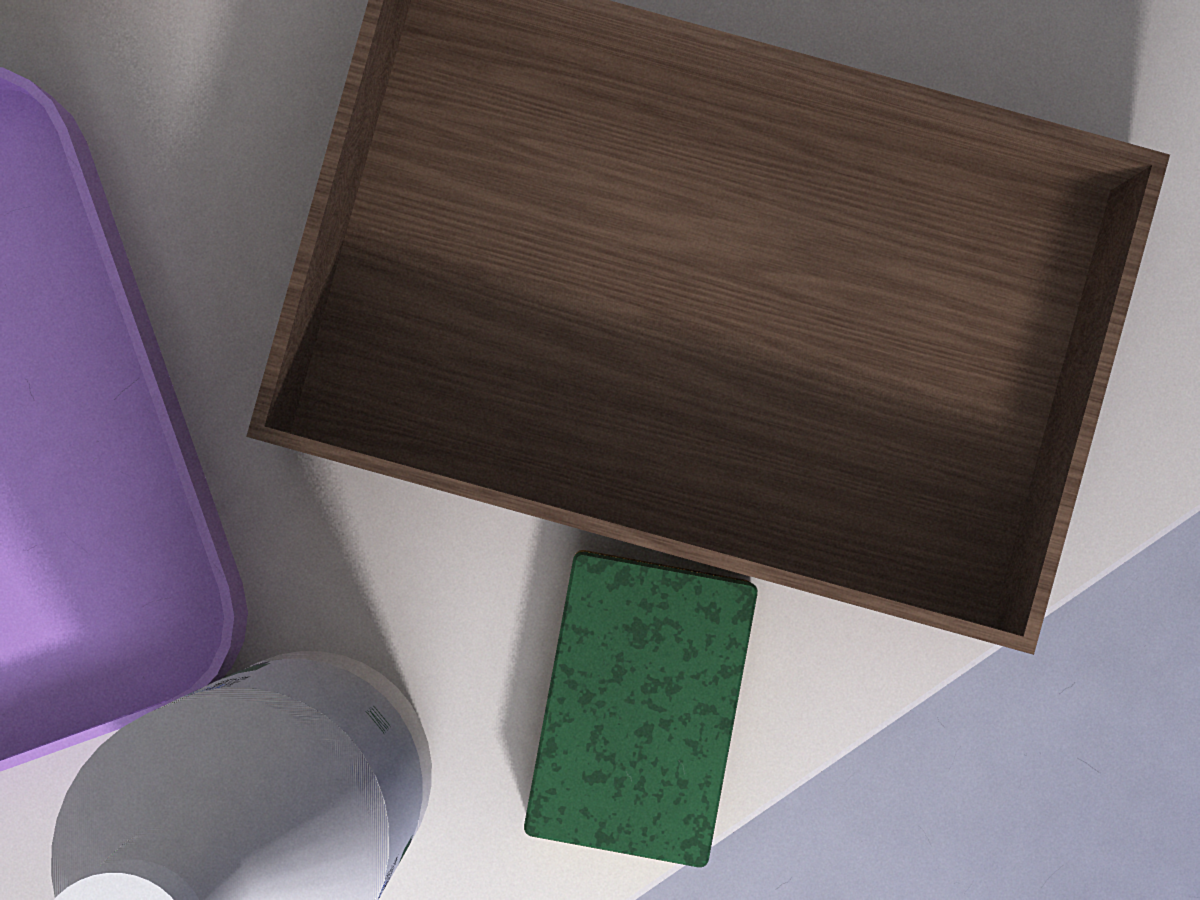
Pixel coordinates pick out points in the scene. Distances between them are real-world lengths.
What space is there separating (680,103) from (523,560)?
15.0cm

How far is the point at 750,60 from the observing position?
0.70 metres

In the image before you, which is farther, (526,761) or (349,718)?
(526,761)

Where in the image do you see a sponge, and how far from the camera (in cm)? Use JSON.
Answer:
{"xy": [641, 708], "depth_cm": 72.3}

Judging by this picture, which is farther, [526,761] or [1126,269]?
[526,761]

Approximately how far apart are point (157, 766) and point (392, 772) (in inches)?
4.25

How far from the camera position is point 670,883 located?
53.54 inches

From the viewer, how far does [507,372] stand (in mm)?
752

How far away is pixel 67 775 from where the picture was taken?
75.3cm

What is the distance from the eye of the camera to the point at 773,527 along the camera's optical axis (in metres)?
0.75

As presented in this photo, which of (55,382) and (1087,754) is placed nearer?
(55,382)

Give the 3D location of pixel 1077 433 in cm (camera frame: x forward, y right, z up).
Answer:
(69.6, 13.7, 0.5)

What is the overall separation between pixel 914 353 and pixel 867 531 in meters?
0.06

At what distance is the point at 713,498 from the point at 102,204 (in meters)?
0.21

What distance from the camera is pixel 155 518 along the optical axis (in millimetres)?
752

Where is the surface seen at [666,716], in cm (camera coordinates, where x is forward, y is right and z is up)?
(72.3, 2.0, -7.9)

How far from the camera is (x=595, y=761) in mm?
723

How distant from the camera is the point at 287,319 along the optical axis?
2.280 feet
